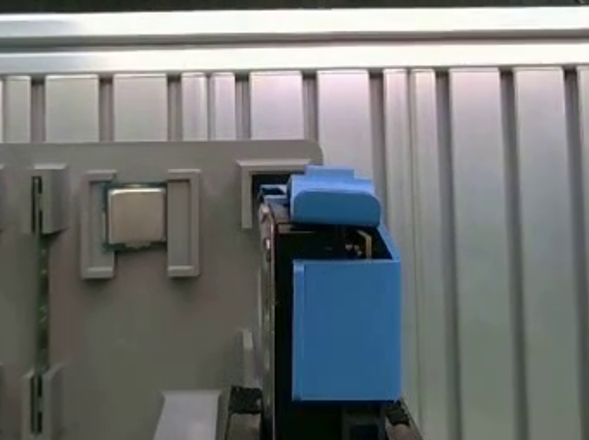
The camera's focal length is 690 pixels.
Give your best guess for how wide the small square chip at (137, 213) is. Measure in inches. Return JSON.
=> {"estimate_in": 1.2}
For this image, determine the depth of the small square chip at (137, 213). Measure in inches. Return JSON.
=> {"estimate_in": 14.8}
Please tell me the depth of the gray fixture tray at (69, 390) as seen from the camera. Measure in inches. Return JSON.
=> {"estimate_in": 14.8}
